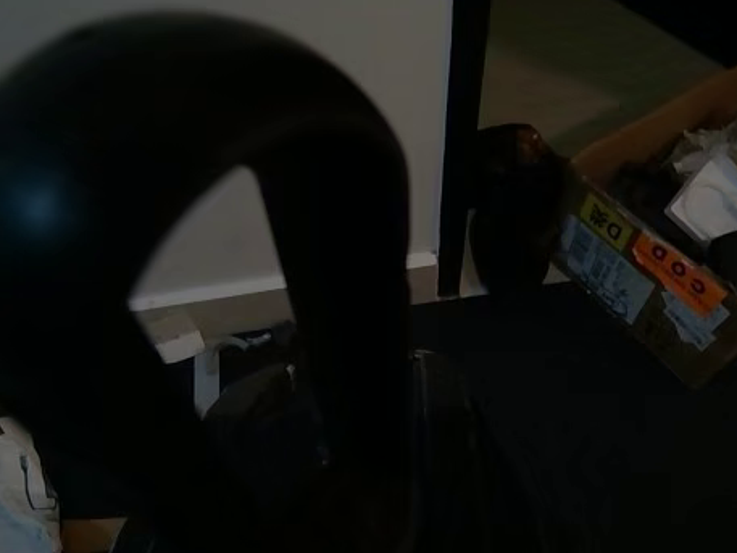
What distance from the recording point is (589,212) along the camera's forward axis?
728 millimetres

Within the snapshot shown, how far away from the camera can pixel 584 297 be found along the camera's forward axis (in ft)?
2.673

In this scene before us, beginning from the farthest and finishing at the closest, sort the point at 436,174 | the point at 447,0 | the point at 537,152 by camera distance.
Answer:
the point at 537,152 > the point at 436,174 > the point at 447,0

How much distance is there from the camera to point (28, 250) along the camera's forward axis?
42 millimetres

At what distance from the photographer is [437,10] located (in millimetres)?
541

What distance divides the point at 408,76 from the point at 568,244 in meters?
0.315

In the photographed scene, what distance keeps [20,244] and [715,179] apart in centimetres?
78.6

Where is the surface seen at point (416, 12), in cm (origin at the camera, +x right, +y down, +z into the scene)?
(4.1, -22.5, 55.5)

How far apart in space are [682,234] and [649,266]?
2.24 inches

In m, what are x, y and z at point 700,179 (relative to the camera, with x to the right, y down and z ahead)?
(0.371, -0.108, 0.704)

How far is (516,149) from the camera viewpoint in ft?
2.761

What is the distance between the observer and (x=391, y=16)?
1.822ft

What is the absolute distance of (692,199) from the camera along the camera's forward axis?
70.1 centimetres

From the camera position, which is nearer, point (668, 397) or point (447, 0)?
point (447, 0)

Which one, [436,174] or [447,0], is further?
[436,174]

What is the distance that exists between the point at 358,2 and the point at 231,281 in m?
0.344

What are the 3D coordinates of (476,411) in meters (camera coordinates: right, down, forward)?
(0.013, 0.016, 0.078)

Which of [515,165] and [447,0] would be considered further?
[515,165]

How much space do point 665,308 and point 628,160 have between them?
20.7cm

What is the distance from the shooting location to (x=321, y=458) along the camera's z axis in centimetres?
7.4

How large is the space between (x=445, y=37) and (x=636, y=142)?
346 mm

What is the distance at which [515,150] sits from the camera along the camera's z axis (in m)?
0.842

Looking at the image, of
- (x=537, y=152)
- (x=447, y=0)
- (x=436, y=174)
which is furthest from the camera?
(x=537, y=152)
